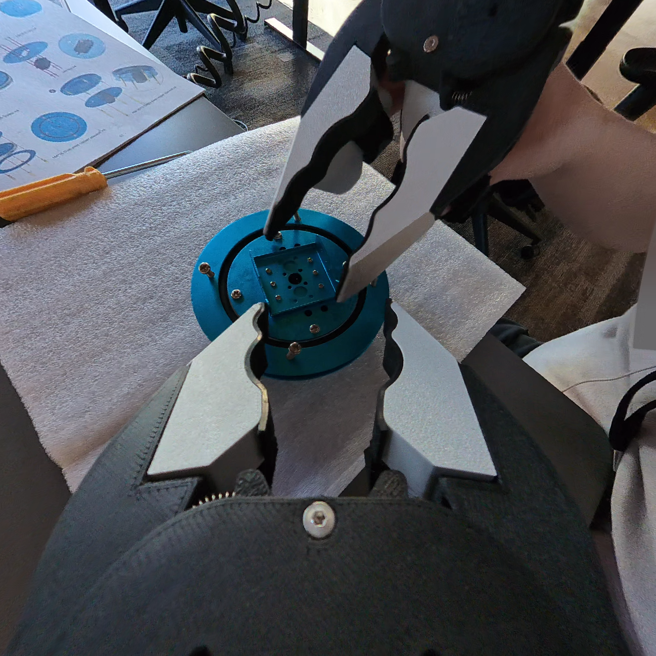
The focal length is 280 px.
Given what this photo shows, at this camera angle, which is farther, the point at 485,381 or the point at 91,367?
the point at 485,381

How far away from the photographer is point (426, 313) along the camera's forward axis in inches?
7.99

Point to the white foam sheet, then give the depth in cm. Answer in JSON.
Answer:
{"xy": [106, 284], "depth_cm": 18.3}

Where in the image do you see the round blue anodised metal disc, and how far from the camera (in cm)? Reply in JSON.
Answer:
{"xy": [212, 302], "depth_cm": 15.9}

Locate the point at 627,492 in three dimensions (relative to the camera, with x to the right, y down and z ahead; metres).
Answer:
(0.174, 0.095, 0.160)

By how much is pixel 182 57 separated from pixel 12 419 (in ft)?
6.914

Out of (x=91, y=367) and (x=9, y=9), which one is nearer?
(x=91, y=367)

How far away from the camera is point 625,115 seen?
53.9 centimetres

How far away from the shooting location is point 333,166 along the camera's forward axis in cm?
16.7

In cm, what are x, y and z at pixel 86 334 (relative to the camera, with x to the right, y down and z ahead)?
(-14.8, 0.4, 16.9)

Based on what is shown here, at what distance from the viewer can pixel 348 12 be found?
195.0 cm

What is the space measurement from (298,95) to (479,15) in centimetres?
179.6

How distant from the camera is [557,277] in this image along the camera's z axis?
1.184 metres

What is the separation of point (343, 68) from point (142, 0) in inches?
85.72

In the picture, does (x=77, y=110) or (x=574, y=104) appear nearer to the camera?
(x=574, y=104)

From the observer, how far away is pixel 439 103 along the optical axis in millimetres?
128

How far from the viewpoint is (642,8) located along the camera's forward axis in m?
2.246

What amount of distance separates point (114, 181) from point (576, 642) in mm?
321

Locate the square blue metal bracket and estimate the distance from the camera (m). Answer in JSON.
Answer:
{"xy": [295, 284], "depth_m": 0.167}

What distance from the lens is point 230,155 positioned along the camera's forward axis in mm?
247
